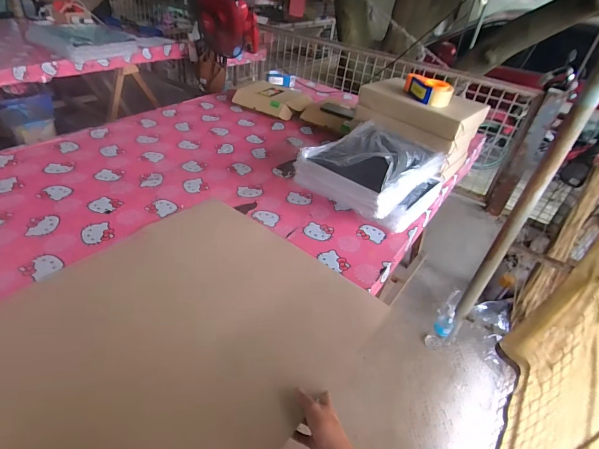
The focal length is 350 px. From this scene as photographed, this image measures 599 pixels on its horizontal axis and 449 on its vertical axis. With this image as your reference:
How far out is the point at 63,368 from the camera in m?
0.592

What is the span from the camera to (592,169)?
1556 mm

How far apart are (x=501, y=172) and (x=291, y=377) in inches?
67.76

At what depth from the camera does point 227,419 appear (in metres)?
0.590

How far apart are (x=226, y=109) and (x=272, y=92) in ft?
0.796

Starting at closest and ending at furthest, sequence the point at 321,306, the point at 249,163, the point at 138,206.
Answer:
the point at 321,306, the point at 138,206, the point at 249,163

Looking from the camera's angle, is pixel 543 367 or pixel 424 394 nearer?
pixel 543 367

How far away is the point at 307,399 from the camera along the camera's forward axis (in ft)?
1.835

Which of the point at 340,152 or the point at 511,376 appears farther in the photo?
the point at 511,376

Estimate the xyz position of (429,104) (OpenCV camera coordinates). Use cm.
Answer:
(44.1, -40.7, 119.4)

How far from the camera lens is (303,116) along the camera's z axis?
159.7 centimetres

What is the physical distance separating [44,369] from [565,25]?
2994mm

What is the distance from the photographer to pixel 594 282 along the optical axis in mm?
1290

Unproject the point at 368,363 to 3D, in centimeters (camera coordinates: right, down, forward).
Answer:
(31.5, 63.8, 161.7)

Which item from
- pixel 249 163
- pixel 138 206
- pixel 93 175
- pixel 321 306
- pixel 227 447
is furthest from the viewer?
pixel 249 163

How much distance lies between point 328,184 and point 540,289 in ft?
4.193

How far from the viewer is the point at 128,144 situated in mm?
1315

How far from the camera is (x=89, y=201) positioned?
1012 mm

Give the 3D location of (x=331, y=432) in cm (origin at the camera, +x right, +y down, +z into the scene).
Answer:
(4.6, 29.6, 50.1)

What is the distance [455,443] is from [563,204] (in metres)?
1.228

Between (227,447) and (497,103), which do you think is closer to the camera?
(227,447)

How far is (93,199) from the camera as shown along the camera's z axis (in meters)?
1.023

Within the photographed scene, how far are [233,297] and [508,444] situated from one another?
1272mm
